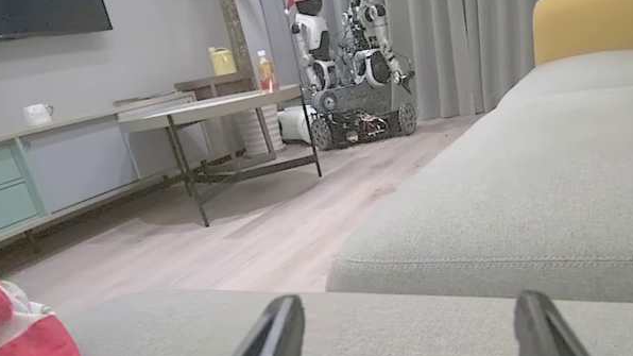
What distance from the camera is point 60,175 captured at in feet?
7.76

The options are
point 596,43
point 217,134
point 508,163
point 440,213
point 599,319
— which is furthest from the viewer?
point 217,134

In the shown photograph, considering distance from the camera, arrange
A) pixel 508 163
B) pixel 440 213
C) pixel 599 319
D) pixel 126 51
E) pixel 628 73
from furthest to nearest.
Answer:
pixel 126 51
pixel 628 73
pixel 508 163
pixel 440 213
pixel 599 319

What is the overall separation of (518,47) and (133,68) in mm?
2338

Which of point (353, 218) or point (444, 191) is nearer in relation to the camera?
point (444, 191)

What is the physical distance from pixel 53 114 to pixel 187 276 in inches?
48.33

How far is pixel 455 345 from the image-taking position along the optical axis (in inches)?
12.67

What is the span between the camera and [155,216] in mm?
2611

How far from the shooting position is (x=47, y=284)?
194.2 centimetres

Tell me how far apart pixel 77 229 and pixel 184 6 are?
61.77 inches

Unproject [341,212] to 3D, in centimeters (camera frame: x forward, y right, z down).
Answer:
(203.6, 9.7, 13.1)

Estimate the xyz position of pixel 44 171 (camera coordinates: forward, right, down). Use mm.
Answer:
(2307, -1073, -11)

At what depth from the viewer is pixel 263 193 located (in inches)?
102.31

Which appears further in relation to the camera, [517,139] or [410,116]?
[410,116]

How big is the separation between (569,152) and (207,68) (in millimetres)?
3143

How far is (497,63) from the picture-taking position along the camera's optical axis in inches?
139.62

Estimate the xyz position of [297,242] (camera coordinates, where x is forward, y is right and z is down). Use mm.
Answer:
(1786, -61, 219)

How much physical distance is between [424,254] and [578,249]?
171 millimetres

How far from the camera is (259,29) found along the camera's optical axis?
4.19 m

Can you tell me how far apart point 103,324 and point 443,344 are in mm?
344

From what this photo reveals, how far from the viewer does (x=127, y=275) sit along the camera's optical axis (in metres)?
1.84

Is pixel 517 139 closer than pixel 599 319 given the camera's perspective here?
No

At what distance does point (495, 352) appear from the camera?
30.2 centimetres
